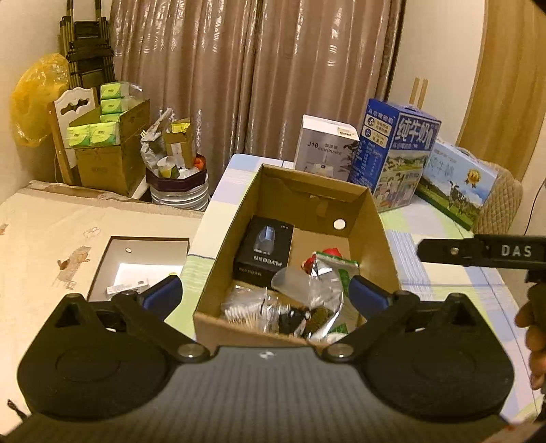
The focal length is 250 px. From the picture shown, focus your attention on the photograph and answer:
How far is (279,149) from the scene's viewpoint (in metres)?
1.646

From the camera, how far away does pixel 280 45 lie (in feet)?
4.269

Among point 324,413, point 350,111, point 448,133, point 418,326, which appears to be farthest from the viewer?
point 350,111

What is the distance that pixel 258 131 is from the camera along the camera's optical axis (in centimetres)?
159.3

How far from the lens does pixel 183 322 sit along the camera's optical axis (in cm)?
32.8

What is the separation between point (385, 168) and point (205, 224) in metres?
0.423

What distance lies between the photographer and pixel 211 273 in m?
0.250

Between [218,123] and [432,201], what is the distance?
1.393 meters

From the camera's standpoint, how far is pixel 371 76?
4.174ft

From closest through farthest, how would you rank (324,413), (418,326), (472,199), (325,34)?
(324,413) < (418,326) < (472,199) < (325,34)

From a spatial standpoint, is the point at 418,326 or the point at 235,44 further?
the point at 235,44

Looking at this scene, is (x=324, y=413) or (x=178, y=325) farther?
(x=178, y=325)

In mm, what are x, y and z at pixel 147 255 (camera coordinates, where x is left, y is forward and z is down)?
(358, 701, 119)

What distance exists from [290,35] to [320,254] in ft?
4.611

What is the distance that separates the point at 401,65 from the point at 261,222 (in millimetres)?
1363

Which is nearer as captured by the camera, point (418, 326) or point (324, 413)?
point (324, 413)

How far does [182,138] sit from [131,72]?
95.2 centimetres

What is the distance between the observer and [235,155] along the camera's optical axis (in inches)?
31.26

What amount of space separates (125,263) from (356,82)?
60.42 inches

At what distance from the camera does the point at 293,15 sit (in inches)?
45.73

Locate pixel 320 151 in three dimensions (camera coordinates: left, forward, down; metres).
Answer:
(-0.125, 0.569, -0.149)

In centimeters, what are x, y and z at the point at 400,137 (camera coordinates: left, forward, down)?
(-30.1, 49.9, -17.7)

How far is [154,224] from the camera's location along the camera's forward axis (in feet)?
2.911
